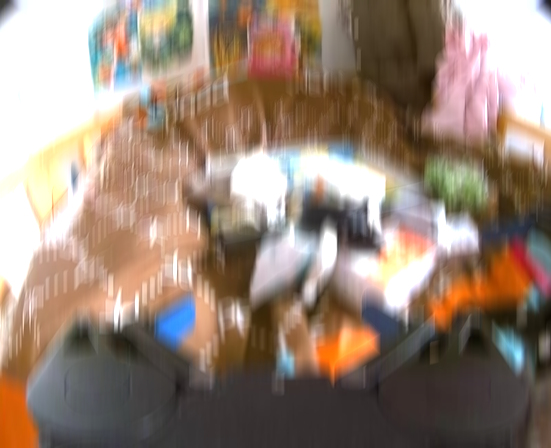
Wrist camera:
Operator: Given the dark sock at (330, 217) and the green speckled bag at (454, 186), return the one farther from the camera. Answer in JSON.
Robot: {"answer": "green speckled bag"}
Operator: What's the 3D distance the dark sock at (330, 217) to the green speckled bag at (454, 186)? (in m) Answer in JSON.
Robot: {"answer_m": 0.30}
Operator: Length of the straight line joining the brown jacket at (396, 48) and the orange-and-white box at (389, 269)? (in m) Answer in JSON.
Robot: {"answer_m": 0.91}
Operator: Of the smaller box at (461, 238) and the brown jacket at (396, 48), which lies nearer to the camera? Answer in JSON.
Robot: {"answer": "smaller box"}
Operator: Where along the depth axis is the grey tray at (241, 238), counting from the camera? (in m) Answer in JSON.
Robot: {"answer_m": 0.32}
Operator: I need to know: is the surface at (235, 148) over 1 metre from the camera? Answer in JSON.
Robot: {"answer": false}
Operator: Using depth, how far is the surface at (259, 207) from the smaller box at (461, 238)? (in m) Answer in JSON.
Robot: {"answer_m": 0.29}
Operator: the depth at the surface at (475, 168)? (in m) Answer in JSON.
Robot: {"answer_m": 0.38}
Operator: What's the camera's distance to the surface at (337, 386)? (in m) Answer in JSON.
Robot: {"answer_m": 0.06}
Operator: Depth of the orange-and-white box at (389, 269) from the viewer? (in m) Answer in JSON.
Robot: {"answer_m": 0.23}
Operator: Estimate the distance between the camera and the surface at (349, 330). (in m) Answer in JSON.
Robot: {"answer_m": 0.21}
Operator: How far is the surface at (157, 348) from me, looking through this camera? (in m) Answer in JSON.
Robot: {"answer_m": 0.07}
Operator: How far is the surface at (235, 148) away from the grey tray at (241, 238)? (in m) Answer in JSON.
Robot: {"answer_m": 0.31}
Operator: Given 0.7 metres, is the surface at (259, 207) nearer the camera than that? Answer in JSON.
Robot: {"answer": true}
